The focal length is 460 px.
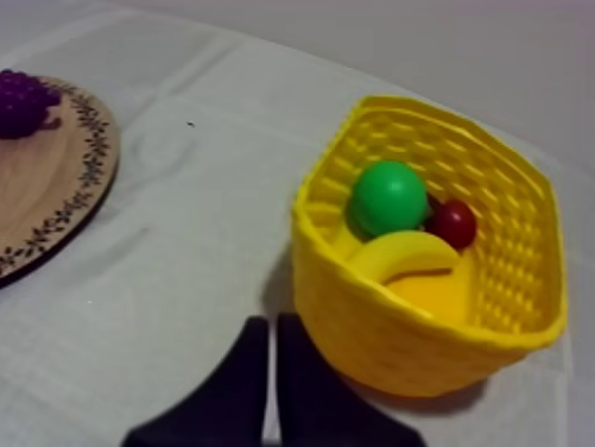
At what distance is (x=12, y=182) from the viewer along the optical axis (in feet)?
1.100

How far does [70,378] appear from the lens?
0.243 metres

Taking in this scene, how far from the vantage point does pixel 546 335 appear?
21.7 cm

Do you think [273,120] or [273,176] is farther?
[273,120]

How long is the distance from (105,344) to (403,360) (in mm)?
180

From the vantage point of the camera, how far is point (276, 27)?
61.1 centimetres

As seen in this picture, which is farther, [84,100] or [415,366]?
[84,100]

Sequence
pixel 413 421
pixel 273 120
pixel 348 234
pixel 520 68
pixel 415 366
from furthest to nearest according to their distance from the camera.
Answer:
1. pixel 520 68
2. pixel 273 120
3. pixel 348 234
4. pixel 413 421
5. pixel 415 366

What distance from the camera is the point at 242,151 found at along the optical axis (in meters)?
0.432

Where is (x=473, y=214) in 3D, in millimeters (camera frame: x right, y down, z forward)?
(154, -8, 384)

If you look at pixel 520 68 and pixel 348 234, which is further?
pixel 520 68

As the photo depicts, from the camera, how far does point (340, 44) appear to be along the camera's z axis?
604 millimetres

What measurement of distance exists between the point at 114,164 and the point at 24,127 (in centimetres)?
10.9

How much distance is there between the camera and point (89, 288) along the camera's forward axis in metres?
0.290

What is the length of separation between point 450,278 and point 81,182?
0.317 meters

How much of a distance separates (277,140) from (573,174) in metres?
0.452

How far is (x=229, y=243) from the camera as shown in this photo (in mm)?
349

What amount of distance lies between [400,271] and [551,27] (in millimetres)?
422

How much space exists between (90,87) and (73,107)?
0.178 feet

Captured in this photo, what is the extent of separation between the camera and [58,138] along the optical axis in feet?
1.254

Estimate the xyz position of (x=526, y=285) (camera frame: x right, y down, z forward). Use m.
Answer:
(0.167, 0.045, 0.305)

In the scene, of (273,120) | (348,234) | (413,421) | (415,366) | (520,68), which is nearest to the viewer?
(415,366)

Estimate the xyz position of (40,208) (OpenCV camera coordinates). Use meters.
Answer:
(-0.199, -0.012, 0.319)
